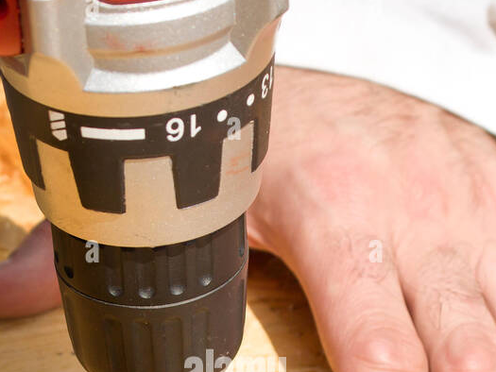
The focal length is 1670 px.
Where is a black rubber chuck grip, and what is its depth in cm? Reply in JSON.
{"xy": [156, 310], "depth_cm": 38.5}
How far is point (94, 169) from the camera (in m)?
0.362
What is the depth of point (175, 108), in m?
0.354
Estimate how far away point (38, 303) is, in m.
0.516
